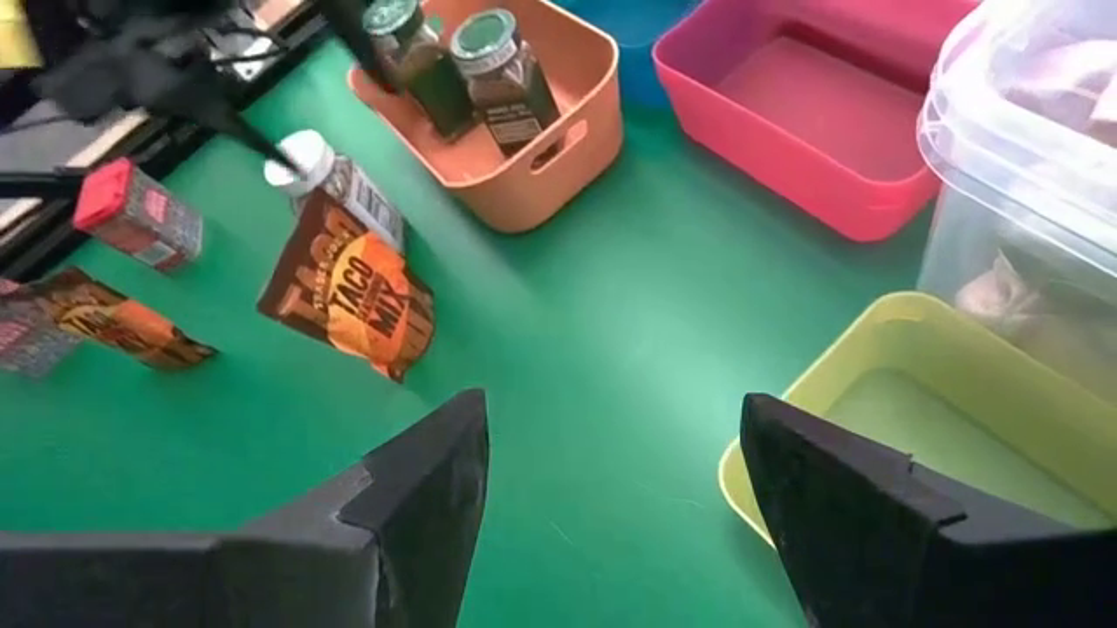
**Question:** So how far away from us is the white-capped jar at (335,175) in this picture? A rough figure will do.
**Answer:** I'd say 0.38 meters.

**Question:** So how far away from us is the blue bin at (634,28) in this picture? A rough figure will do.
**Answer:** I'd say 0.49 meters.

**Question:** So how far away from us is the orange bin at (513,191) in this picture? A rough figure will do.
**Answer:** I'd say 0.37 meters.

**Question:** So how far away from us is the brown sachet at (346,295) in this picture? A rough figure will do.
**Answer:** I'd say 0.34 meters.

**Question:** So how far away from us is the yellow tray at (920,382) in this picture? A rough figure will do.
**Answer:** I'd say 0.29 meters.

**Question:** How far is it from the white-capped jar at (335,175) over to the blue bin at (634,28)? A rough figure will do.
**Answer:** About 0.29 meters, straight-line.

